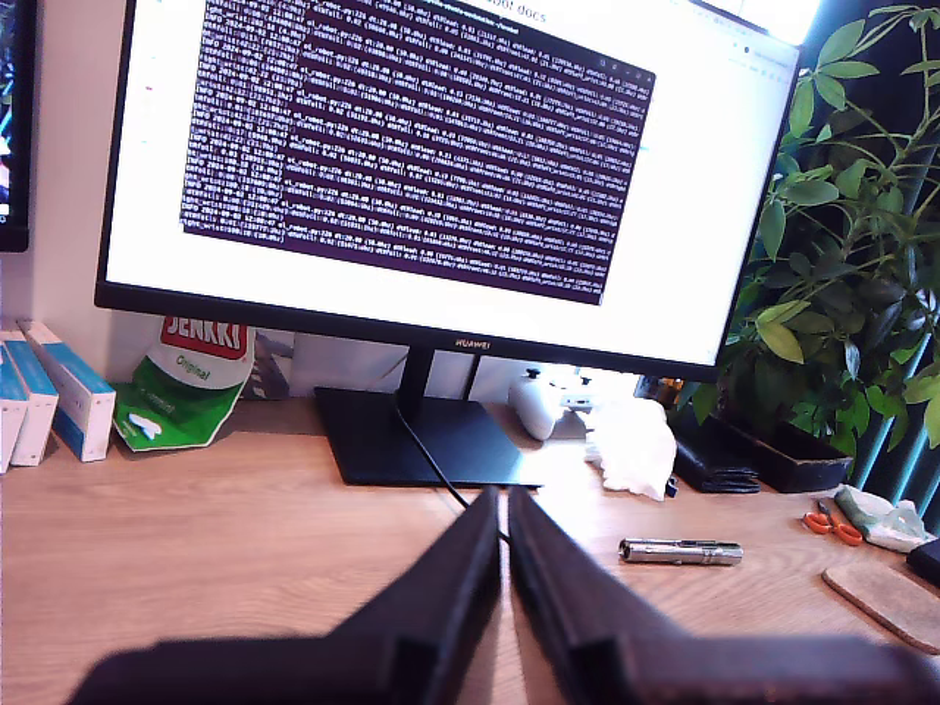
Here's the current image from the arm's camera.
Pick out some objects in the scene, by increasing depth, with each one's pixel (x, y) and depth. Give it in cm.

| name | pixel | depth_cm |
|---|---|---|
| white blue box | [13, 398] | 42.2 |
| black computer monitor | [6, 46] | 43.2 |
| white blue box | [30, 447] | 44.4 |
| white blue box | [82, 416] | 46.3 |
| silver metal flashlight | [669, 551] | 53.3 |
| black computer monitor | [583, 182] | 56.5 |
| crumpled white tissue | [633, 445] | 67.5 |
| orange handled scissors | [823, 522] | 68.4 |
| crumpled white tissue | [899, 528] | 69.6 |
| green leafy plant | [836, 301] | 70.8 |
| black wallet | [702, 460] | 71.4 |
| white game controller | [539, 403] | 71.8 |
| black tray | [790, 460] | 73.7 |

